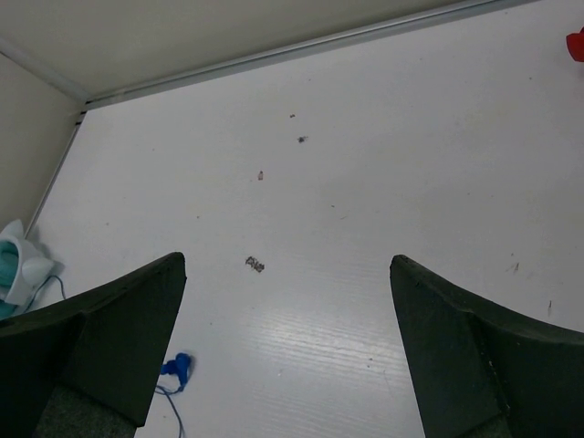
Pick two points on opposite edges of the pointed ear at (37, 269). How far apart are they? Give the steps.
True size ≈ 4.0 cm
Edges: (28, 260), (45, 277)
Size in the image = √((45 − 28)² + (277 − 260)²) = 24 px
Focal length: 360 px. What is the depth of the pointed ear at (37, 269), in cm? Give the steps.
Depth = focal length × true size / size in the image = 360 × 4.0 / 24 = 60.0 cm
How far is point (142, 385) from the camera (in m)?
0.11
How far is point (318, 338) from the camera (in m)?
0.35
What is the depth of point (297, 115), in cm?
47.8
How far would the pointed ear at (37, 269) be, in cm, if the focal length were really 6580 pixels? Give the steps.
Depth = focal length × true size / size in the image = 6580 × 4.0 / 24 = 1096.7 cm
